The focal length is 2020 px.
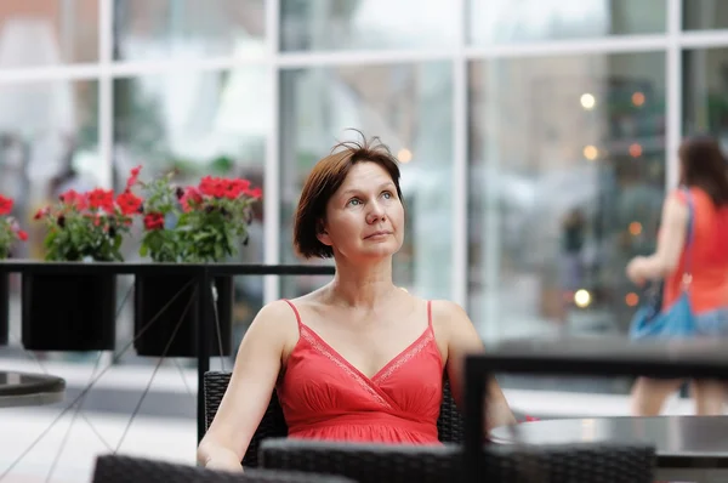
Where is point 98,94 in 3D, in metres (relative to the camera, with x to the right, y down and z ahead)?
(-1.83, -1.02, 13.97)

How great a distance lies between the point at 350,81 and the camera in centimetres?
1277

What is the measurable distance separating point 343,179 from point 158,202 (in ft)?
10.4

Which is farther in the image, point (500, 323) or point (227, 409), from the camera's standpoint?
point (500, 323)

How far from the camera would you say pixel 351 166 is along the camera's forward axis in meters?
4.31

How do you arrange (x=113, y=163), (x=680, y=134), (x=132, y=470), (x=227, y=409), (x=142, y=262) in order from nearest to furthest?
(x=132, y=470)
(x=227, y=409)
(x=142, y=262)
(x=680, y=134)
(x=113, y=163)

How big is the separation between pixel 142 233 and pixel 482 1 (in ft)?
17.7

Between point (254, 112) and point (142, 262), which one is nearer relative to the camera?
point (142, 262)

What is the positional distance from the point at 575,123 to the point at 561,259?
31.9 inches

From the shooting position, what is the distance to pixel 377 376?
419cm

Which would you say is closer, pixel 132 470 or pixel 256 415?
pixel 132 470

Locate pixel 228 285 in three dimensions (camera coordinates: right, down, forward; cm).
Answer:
(-45, 15, 673)

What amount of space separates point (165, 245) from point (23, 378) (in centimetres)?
144

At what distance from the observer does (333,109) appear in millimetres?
12892

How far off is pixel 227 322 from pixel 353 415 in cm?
256

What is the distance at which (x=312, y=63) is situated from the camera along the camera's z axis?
1292 centimetres

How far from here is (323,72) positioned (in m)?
12.9

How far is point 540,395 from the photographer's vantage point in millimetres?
12148

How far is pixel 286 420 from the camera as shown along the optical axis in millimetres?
4260

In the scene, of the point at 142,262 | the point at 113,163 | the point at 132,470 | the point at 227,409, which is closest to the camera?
the point at 132,470

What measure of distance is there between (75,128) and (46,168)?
35 centimetres

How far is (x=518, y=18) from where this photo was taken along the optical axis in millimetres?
12161

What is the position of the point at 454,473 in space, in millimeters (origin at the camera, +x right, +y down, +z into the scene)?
(129, 333, 2900)
